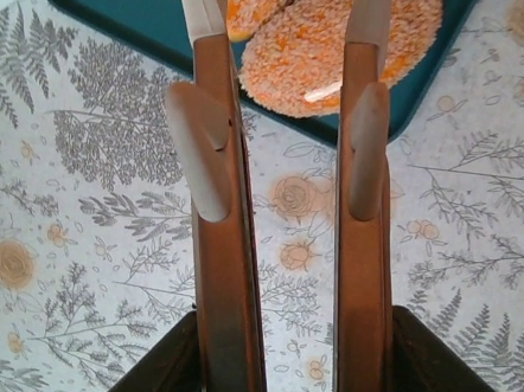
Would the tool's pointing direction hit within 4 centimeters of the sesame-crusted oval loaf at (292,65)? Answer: Yes
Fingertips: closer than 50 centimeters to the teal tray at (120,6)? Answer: Yes
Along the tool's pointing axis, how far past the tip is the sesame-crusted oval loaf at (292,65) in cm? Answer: 16.0 centimeters ahead.
